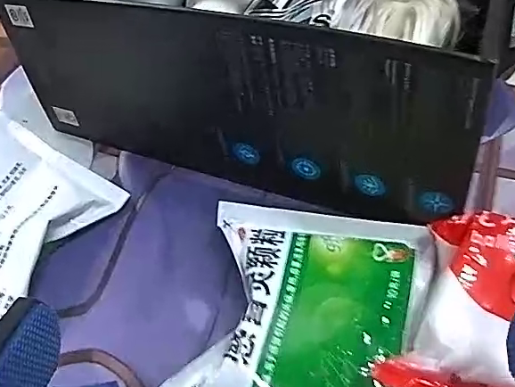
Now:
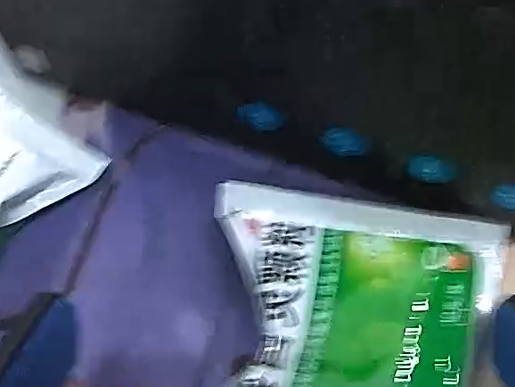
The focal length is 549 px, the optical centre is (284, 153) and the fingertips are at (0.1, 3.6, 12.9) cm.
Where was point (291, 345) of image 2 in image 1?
[266, 309]
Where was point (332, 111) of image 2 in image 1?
[298, 146]
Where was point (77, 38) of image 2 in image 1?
[102, 100]
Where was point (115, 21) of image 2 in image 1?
[131, 87]
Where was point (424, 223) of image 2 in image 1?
[372, 228]
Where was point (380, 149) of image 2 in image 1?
[334, 171]
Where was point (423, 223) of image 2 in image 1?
[371, 228]
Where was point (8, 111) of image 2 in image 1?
[49, 154]
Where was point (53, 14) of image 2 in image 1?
[82, 82]
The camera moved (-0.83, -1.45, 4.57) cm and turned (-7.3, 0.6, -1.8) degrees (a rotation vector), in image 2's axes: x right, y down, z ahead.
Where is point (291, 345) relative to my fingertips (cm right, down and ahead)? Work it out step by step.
Match in image 1: (266, 309)
Lens distortion: small
Corrected for the turn = (266, 309) rotated by (7.3, -0.6, 1.8) degrees = (257, 235)
Shift in y = 235 − 345 = -110 px
Pixels from centre = 235 − 153 = 82 px
Depth = (focal length × move down − pixels from centre × move ahead) ÷ shift = (549 × (-1.45) − 82 × 4.57) ÷ (-110) = (-796.05 − 374.74) ÷ (-110) = -1170.79 ÷ (-110) = 10.6 cm
Right of the camera ≈ 0.1 cm
Down from the camera ≈ 3.9 cm
From the fingertips = (right, down, depth) − fingertips = (0.1, 3.9, 10.6) − (0.1, 3.6, 12.9) = (0.0, 0.3, -2.3) cm
Would the fingertips close on that exact spot? yes
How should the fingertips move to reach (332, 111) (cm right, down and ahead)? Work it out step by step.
Match in image 1: (298, 146)
Lens distortion: small
Corrected for the turn = (298, 146) rotated by (7.3, -0.6, 1.8) degrees = (294, 76)
Shift in x = 294 − 332 = -38 px
Pixels from centre = 294 − 284 = 10 px
Depth = (focal length × move right − pixels from centre × move ahead) ÷ shift = (549 × (-0.83) − 10 × 4.57) ÷ (-38) = (-455.67 − 45.7) ÷ (-38) = -501.37 ÷ (-38) = 13.2 cm
Right of the camera = (x − centre x) × depth ÷ focal length = (332 − 284) × 13.2 ÷ 549 = 1.2 cm
Down from the camera = (y − centre y) × depth ÷ focal length = (111 − 153) × 13.2 ÷ 549 = -1.0 cm
From the fingertips = (right, down, depth) − fingertips = (1.2, -1.0, 13.2) − (0.1, 3.6, 12.9) = (1.1, -4.6, 0.3) cm
Would the fingertips close on that exact spot? no
